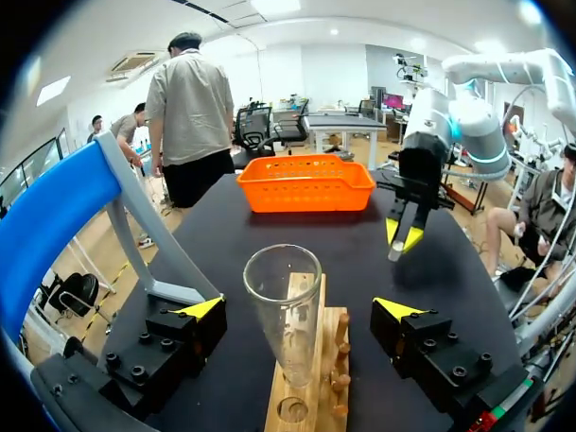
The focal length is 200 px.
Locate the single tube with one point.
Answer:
(286,308)

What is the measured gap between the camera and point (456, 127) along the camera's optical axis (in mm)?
269

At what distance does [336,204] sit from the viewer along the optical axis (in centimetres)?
42.3

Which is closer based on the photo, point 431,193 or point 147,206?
point 147,206

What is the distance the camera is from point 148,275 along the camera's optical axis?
0.889ft

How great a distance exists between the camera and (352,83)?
4.016 meters

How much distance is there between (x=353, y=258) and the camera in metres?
0.320

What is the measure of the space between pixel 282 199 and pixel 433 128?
1.091 ft

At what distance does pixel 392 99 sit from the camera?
151.58 inches

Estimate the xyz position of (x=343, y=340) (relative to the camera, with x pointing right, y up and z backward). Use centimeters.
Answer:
(5.8, -13.2, -17.8)

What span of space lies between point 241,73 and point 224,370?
5539 millimetres

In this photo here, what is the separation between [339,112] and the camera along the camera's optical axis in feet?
9.914

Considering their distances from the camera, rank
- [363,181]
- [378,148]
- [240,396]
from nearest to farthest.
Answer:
[240,396]
[363,181]
[378,148]

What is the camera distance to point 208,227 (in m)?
0.437

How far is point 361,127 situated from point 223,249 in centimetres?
160.8

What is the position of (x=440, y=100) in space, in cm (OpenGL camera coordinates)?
(30.1, 24.1, -26.7)

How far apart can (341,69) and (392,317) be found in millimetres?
5397

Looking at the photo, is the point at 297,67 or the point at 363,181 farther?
the point at 297,67
